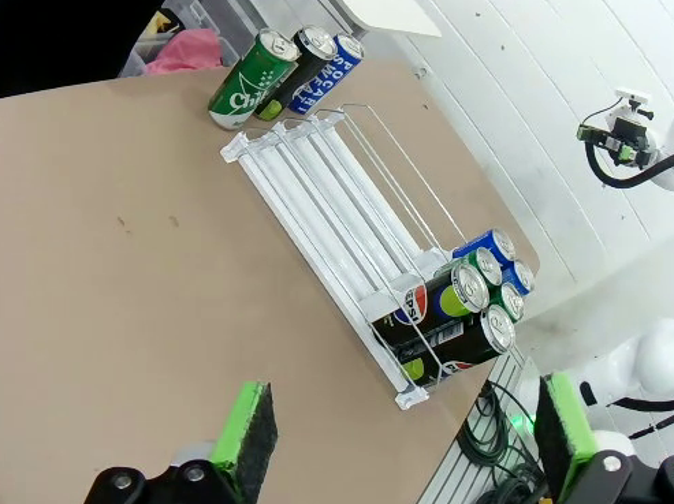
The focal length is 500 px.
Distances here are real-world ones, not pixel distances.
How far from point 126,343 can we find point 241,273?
15.3 cm

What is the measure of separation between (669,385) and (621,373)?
0.403ft

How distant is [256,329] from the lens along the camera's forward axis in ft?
1.598

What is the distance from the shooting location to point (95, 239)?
40.9 cm

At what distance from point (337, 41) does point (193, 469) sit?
616 mm

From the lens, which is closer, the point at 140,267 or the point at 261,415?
the point at 261,415

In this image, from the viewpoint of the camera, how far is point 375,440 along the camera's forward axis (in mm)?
523

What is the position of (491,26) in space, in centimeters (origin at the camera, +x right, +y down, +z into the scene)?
(64.4, -93.1, 184.2)

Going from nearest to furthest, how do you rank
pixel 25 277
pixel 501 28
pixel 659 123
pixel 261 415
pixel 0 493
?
pixel 261 415 < pixel 0 493 < pixel 25 277 < pixel 659 123 < pixel 501 28

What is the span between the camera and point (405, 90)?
1025 mm

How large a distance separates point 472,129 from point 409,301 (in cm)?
169.6

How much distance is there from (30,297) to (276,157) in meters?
0.359

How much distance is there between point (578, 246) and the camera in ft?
6.370

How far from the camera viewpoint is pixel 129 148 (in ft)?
1.567

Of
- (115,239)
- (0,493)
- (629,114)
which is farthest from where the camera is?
(629,114)

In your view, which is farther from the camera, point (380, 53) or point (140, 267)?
point (380, 53)

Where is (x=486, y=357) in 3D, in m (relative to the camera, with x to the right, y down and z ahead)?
(0.162, 0.115, 0.515)

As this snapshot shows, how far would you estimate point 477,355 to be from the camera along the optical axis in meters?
0.515

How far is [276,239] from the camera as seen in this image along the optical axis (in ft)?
1.847

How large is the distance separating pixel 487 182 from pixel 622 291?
1210 millimetres

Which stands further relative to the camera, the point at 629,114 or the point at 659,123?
the point at 659,123

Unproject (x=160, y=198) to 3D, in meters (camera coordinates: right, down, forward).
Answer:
(-0.178, -0.053, 0.479)

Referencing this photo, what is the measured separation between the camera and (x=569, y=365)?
2.103m
